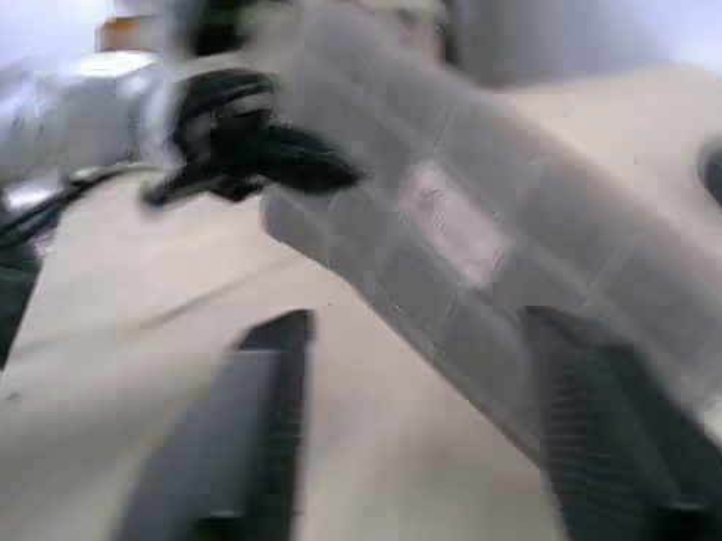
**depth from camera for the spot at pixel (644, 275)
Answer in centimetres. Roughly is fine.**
17 centimetres.

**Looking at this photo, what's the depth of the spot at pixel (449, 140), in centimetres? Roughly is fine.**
21 centimetres.

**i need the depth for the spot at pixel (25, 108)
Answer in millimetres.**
317 millimetres.

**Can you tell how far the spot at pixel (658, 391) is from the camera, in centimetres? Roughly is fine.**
7 centimetres.

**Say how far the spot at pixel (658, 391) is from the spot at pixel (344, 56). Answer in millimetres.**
206 millimetres.

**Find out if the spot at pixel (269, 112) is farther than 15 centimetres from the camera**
Yes.

